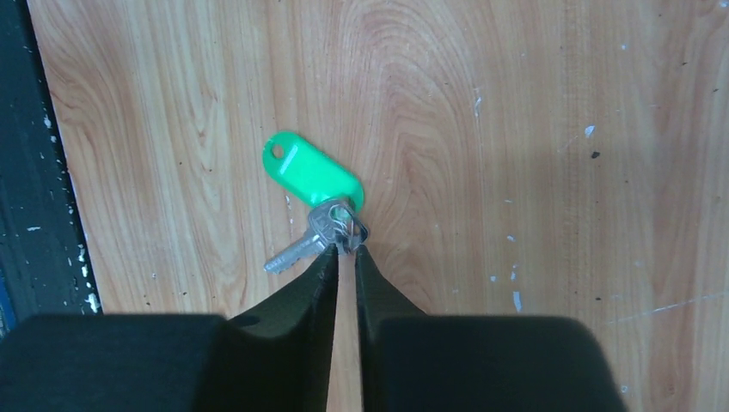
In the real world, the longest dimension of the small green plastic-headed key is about 5 centimeters.
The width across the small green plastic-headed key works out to 2 centimeters.
